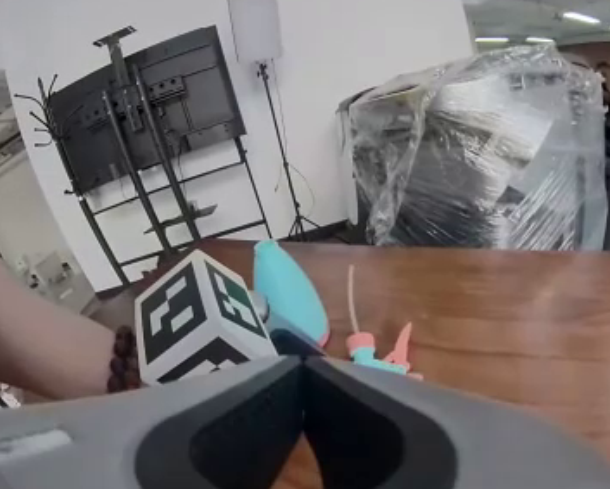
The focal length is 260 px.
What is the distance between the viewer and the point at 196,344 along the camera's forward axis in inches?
4.99

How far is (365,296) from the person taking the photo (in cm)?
37.7

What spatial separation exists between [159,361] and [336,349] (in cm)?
22.3

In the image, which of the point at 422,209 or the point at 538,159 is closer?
the point at 538,159

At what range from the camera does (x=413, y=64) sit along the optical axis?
160.1 centimetres

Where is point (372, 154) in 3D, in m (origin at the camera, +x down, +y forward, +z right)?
(-0.243, 0.672, 0.184)

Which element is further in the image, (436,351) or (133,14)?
(133,14)

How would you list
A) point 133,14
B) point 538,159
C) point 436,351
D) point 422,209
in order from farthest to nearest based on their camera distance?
point 133,14 → point 422,209 → point 538,159 → point 436,351

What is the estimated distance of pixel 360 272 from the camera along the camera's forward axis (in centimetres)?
43.2

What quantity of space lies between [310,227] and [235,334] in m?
1.752

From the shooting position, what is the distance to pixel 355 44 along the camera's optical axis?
145.0 centimetres

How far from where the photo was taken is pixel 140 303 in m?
0.160

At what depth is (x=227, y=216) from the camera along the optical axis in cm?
169.3

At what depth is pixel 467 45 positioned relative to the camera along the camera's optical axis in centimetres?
164.7

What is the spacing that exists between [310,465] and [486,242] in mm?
523

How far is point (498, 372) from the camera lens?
216 mm

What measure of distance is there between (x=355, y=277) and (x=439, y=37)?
2.255m

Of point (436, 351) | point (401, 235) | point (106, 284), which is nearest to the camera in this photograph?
point (436, 351)

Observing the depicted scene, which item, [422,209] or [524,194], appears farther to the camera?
[422,209]

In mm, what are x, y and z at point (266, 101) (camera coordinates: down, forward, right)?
(-876, 1456, -235)

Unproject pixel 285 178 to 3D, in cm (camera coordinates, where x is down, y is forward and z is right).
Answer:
(-43.3, 168.5, -12.6)

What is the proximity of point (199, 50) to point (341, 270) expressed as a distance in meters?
1.501

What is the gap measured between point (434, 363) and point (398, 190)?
1.113ft
